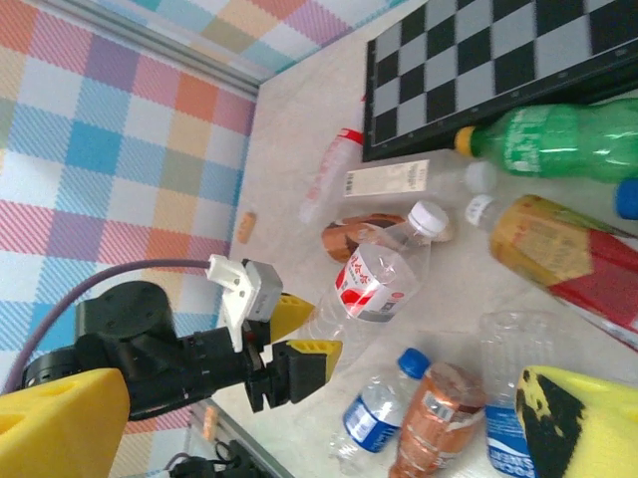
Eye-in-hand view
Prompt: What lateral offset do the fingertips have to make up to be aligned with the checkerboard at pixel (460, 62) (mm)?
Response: Right: 150 millimeters

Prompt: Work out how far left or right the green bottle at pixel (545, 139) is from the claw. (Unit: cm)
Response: Right: 18.1 centimeters

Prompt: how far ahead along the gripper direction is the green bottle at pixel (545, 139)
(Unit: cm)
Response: 24.5 centimeters

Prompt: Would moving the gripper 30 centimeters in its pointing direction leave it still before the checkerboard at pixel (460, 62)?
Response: Yes

